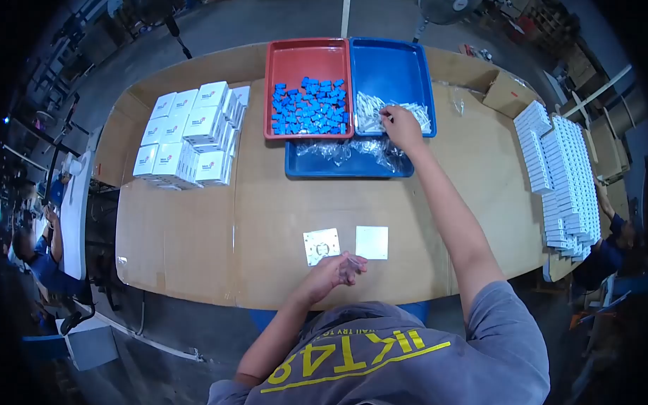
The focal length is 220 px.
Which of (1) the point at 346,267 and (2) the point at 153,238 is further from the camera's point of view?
(2) the point at 153,238

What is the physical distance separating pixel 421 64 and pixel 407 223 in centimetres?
49.1

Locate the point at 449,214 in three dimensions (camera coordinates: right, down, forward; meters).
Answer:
(0.231, 0.022, 0.352)

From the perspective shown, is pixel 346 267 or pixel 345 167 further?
pixel 345 167

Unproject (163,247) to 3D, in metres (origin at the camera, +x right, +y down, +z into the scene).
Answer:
(-0.521, 0.142, 0.551)

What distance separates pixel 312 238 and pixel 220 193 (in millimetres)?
307

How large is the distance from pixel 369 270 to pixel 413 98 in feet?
1.662

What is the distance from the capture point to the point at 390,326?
330 millimetres

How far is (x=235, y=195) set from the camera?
1.950 ft

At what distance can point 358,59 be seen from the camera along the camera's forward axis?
1.756ft

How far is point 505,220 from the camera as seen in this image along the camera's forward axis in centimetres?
54.4

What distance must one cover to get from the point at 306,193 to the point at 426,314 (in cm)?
51.9

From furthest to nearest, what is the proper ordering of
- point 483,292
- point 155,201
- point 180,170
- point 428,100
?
point 155,201, point 428,100, point 180,170, point 483,292

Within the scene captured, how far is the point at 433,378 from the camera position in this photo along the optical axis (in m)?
0.157

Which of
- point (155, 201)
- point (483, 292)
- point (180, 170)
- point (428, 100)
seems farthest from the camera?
point (155, 201)

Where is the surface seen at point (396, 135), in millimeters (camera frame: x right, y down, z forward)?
(164, -155, 463)

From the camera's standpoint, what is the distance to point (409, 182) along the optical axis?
58.7cm

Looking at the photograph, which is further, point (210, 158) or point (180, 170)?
point (210, 158)

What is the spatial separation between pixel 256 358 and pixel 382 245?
0.415 metres

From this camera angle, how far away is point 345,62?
52.2 centimetres

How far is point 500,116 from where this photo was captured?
0.634 meters

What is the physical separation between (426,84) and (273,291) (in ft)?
2.387

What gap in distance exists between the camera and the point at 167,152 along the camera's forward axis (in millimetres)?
440
